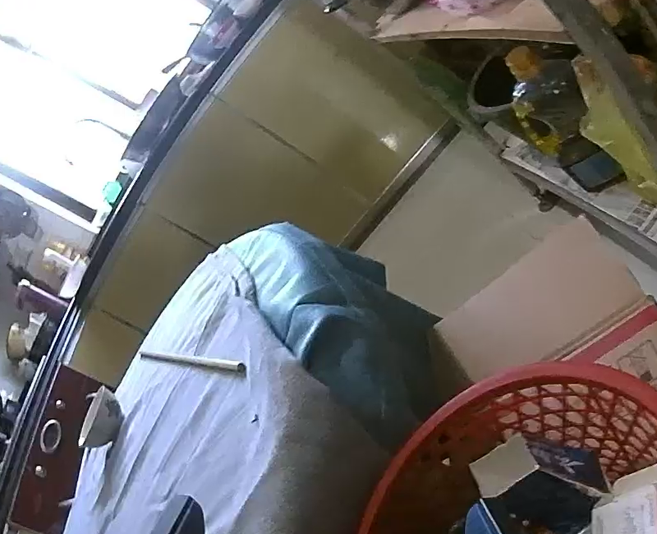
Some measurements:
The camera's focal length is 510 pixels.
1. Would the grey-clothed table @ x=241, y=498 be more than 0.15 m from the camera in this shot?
yes
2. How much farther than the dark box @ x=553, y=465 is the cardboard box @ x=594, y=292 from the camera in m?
0.157 m
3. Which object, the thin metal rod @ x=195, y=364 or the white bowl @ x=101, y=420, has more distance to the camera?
the white bowl
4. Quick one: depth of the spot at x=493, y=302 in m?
0.497 m
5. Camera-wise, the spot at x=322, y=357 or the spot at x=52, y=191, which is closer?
the spot at x=322, y=357
